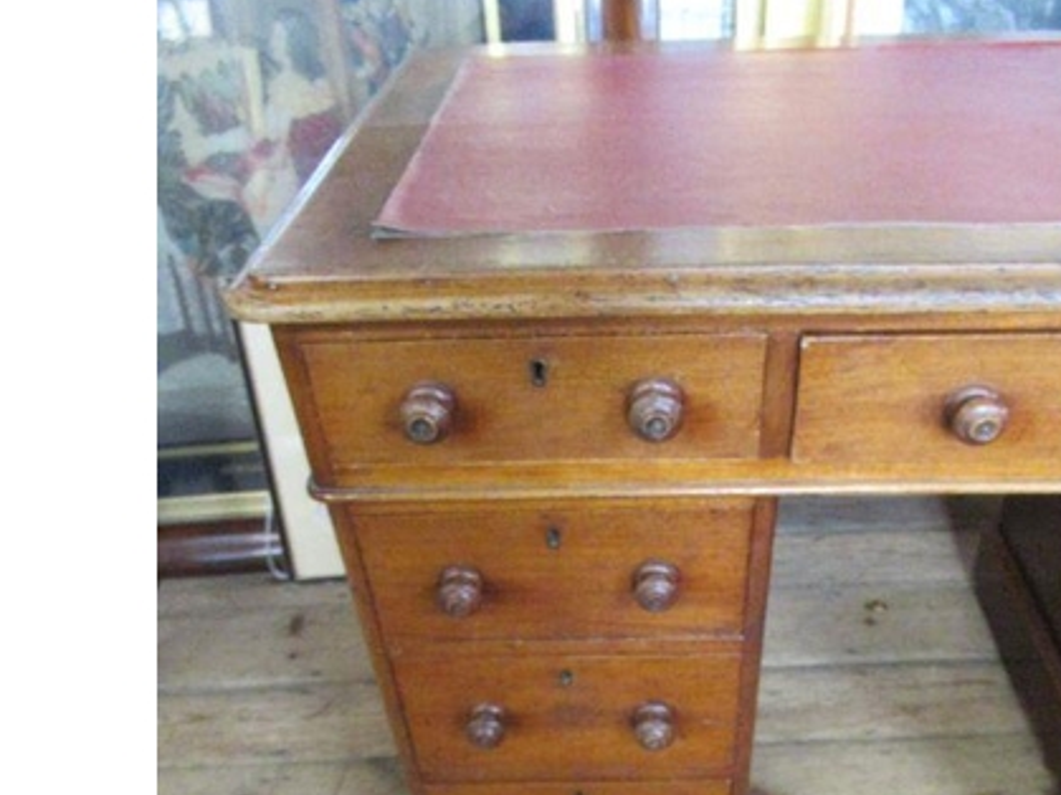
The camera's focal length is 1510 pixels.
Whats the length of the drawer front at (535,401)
Probably 35.3 centimetres.
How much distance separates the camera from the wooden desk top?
That's 117.5 centimetres.
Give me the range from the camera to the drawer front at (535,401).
120.3 centimetres from the camera.
